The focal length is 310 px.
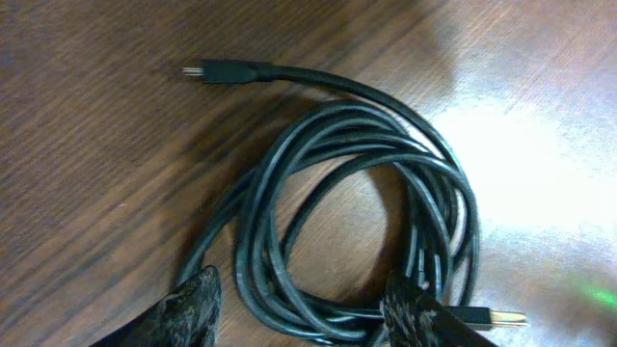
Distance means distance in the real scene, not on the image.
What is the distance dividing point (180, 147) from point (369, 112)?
0.081 m

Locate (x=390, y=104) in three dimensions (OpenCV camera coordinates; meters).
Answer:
(0.038, -0.032, 0.145)

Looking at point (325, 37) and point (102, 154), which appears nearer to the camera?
point (102, 154)

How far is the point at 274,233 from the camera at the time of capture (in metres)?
0.124

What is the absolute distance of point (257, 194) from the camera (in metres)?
0.119

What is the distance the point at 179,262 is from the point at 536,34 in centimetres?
23.1

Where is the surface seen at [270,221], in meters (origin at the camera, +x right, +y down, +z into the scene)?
(-0.015, 0.018, 0.122)

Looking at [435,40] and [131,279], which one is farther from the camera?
[435,40]

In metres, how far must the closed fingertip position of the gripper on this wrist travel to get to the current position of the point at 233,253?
0.040

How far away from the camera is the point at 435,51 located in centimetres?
16.2

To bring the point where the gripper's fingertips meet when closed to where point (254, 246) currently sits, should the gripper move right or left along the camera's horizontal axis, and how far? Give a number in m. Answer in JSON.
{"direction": "left", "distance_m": 0.020}

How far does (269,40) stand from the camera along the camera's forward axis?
134mm

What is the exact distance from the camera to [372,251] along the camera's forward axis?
0.522 feet

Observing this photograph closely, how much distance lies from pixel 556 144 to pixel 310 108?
168mm

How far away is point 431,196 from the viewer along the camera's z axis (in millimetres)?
153

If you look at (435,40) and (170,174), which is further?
(435,40)

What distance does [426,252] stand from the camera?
15.9 centimetres

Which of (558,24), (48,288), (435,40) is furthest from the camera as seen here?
(558,24)

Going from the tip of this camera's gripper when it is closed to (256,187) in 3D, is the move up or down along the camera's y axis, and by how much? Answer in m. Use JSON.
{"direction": "up", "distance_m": 0.029}

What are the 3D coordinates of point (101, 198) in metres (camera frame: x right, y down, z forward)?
(-0.079, 0.009, 0.118)

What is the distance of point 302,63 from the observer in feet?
0.458

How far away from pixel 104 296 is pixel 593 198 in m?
0.295

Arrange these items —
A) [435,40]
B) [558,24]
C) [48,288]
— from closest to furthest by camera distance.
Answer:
[48,288]
[435,40]
[558,24]

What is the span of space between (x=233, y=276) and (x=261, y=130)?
65mm

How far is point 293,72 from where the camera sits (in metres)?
0.134

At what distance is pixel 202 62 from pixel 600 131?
257mm

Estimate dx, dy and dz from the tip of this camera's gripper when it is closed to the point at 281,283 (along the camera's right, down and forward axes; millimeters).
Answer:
(-11, 10, 30)
